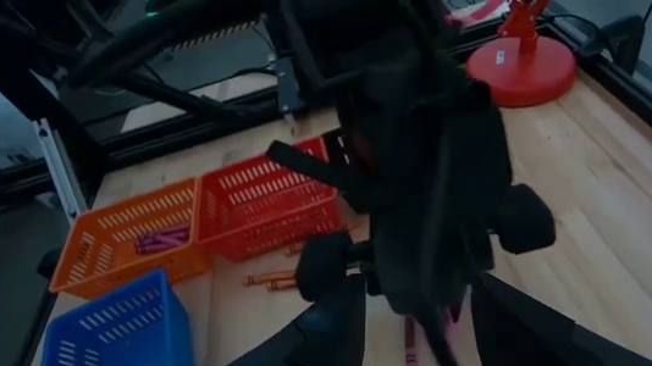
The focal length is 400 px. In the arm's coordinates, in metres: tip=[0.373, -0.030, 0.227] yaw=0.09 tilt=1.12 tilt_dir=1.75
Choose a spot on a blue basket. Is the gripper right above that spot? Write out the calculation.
Blue basket: at (125, 333)
Going straight down, the gripper lands: below the image
Gap right in the image ≈ -0.318 m
Gap up in the image ≈ 0.127 m
Image right, in the arm's axes = (cos(yaw), sin(yaw)) = (cos(0.09), sin(0.09)) = (0.996, 0.090)
Image up, in the arm's axes = (-sin(yaw), cos(yaw)) = (-0.090, 0.996)
Move = gap right * image right + gap up * image up = -0.318 * (0.996, 0.090) + 0.127 * (-0.090, 0.996) = (-0.328, 0.098) m
New position = tip + move = (0.373, -0.030) + (-0.328, 0.098) = (0.045, 0.068) m
Distance to move = sqrt((-0.328)^2 + 0.098^2) = 0.342 m
Lined up (within 0.02 m)? 0.342 >= 0.02, so no
